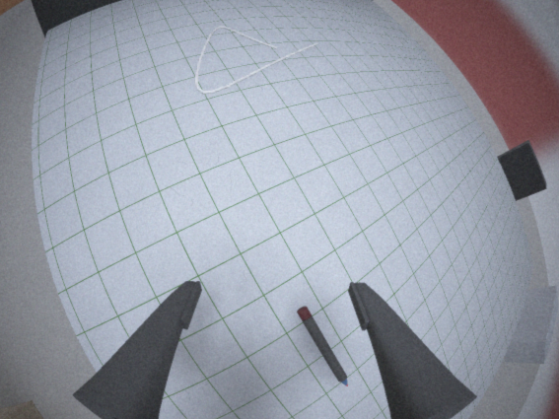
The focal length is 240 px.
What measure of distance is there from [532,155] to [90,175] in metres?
2.96

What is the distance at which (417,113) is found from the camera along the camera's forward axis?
403 mm

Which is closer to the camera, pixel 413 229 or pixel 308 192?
pixel 308 192

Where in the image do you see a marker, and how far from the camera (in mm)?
(322, 344), 215 mm

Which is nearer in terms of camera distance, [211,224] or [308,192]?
[211,224]

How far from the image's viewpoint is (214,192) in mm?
240

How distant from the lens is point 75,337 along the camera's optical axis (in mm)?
632

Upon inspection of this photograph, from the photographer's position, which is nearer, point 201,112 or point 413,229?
point 201,112

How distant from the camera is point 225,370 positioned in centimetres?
19.2

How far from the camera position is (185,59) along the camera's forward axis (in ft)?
0.92

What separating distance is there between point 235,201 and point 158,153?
10.3 centimetres

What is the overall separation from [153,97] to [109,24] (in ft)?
0.83

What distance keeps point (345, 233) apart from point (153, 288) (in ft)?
0.71

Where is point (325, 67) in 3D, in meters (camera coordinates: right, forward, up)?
(0.080, 0.355, 0.245)

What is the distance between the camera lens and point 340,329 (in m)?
0.24

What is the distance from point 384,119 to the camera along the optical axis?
35.8 cm

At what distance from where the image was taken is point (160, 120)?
0.800 feet

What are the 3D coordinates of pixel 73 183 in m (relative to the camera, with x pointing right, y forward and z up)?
(-0.229, 0.194, 0.029)
